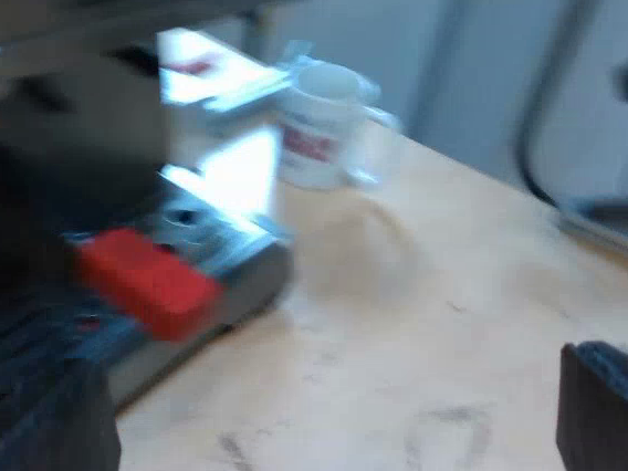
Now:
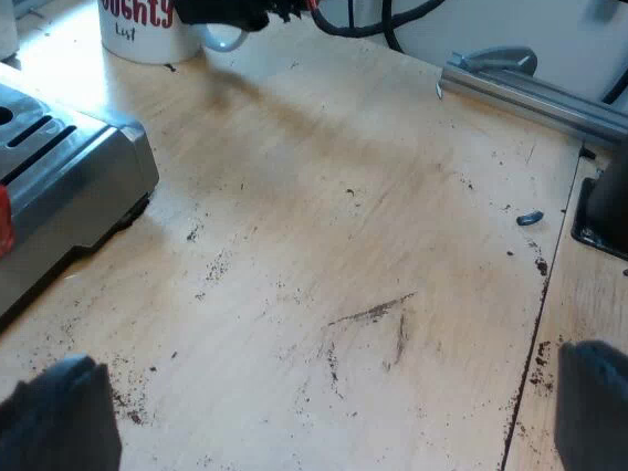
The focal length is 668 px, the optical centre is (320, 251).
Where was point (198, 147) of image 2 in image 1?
[331, 257]
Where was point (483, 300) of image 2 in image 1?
hidden
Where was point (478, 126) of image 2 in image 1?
[588, 265]
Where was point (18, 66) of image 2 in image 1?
[202, 176]
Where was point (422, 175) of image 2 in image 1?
[525, 303]
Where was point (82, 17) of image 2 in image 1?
[259, 145]
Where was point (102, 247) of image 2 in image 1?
[241, 326]
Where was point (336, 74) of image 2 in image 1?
[461, 207]
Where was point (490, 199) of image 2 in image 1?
[587, 333]
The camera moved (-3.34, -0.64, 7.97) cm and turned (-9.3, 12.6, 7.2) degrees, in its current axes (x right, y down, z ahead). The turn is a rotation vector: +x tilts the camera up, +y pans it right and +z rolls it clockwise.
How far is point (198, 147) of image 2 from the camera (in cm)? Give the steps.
Same point in image 1: (331, 257)
Lens distortion: small
Without the rotation = (331, 257) rotated by (9.3, -12.6, -7.2) degrees = (175, 155)
Shift in x = 175 - 198 = -23 px
Pixels from centre = 175 - 320 = -145 px
Depth = (focal length * move right - pixels from centre * move ahead) / shift = (668 * (-3.34) - (-145) * 7.97) / (-23) = (-2231.12 - (-1155.65)) / (-23) = -1075.47 / (-23) = 46.8 cm
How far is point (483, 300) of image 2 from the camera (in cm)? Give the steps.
Same point in image 1: hidden, so can't triangulate
Depth by eye ≈ 41.9 cm
